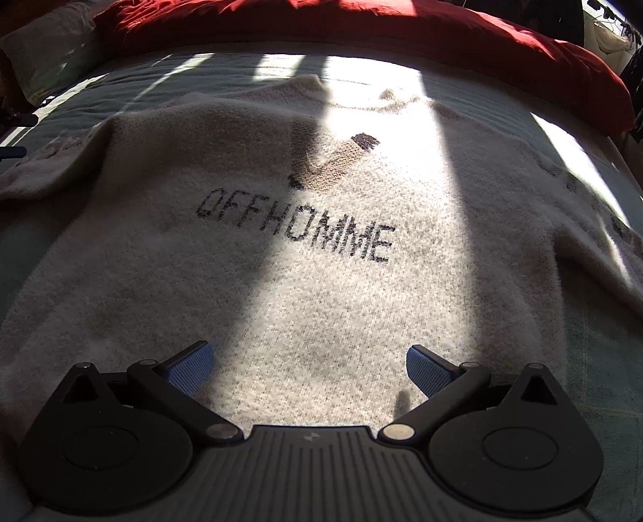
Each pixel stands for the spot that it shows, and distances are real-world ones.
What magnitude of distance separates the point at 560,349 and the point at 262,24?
0.853m

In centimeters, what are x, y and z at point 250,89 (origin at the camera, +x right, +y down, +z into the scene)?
(-8.7, -27.0, 36.8)

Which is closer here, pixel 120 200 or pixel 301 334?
pixel 301 334

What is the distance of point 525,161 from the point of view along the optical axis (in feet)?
0.860

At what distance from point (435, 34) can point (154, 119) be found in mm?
635

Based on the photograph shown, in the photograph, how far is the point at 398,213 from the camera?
8.65 inches

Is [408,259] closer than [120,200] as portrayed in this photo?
Yes

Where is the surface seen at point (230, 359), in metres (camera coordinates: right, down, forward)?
(-0.046, 0.048, 0.164)

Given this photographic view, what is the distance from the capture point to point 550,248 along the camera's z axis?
0.186 m

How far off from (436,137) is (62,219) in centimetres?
41.9

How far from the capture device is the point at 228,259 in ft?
0.656

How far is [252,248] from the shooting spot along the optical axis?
0.674ft

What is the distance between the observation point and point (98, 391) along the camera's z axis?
63 mm

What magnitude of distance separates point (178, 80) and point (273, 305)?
0.529 meters

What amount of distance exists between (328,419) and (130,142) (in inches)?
11.18

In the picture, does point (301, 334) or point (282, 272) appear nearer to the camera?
point (301, 334)

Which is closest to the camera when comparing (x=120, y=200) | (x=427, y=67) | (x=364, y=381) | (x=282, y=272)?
(x=364, y=381)

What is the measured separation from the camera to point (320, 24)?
0.526m

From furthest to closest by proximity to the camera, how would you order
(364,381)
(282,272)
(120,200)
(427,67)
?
(427,67)
(120,200)
(282,272)
(364,381)

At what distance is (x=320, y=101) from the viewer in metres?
0.330

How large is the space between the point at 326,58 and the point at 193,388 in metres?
0.614

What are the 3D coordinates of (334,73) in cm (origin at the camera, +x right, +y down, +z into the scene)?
(4.2, -34.8, 43.0)

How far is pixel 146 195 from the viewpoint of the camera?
23.3cm
